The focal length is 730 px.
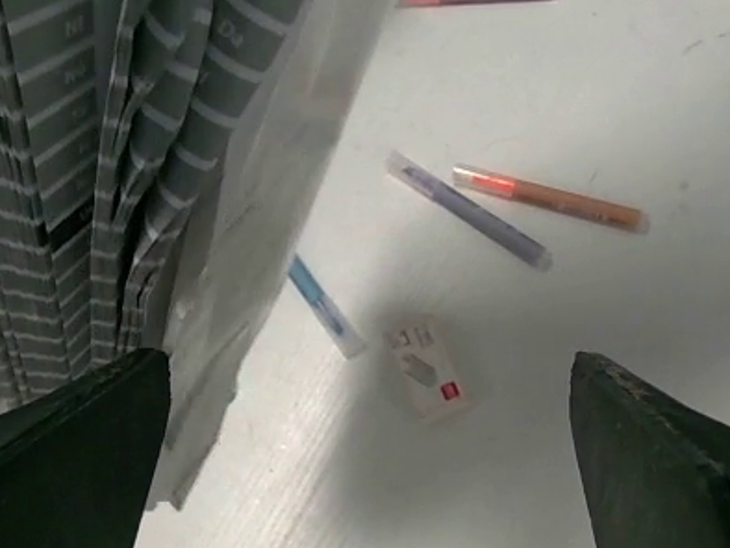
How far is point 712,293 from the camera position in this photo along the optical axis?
403mm

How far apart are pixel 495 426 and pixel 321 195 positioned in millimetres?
181

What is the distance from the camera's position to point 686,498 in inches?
3.43

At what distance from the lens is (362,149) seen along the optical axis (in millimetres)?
475

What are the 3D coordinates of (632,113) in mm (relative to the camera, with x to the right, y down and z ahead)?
(169, -101, 453)

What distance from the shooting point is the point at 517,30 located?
0.49m

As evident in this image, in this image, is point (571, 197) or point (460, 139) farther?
point (460, 139)

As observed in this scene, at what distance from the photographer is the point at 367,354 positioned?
16.62 inches

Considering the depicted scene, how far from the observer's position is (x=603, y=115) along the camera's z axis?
456 millimetres

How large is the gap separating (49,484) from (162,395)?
0.05 m

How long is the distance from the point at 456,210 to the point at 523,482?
164 millimetres

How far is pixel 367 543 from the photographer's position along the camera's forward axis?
383 millimetres

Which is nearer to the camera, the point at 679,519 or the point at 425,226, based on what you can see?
the point at 679,519

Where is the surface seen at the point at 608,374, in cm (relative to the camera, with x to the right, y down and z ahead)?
(4.2, 1.7, 12.3)

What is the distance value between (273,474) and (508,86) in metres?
0.28

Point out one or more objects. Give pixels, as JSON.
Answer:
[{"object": "papers", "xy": [91, 76]}]

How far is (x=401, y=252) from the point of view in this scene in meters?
0.44
